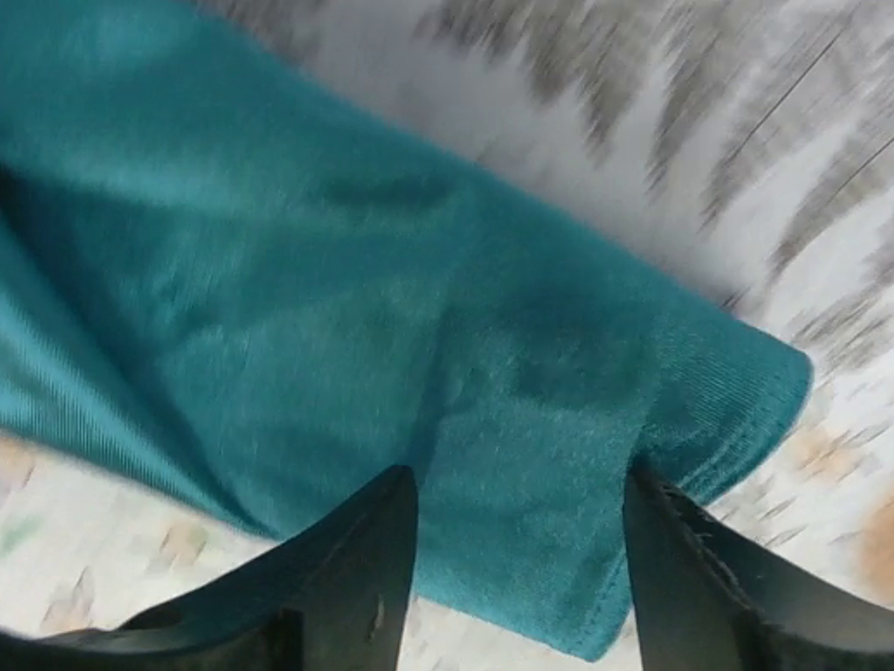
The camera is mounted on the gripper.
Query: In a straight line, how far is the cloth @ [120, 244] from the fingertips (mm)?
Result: about 88 mm
